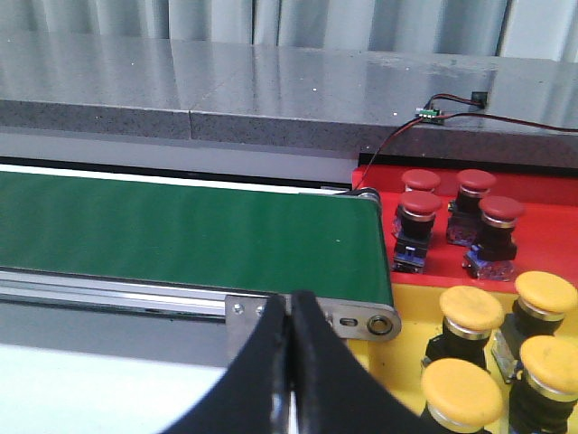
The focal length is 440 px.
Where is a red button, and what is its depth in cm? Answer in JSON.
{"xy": [416, 178], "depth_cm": 44.3}
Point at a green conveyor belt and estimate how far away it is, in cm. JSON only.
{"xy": [123, 230], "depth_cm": 35.6}
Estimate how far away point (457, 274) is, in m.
0.428
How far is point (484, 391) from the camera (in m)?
0.219
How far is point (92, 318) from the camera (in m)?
0.333
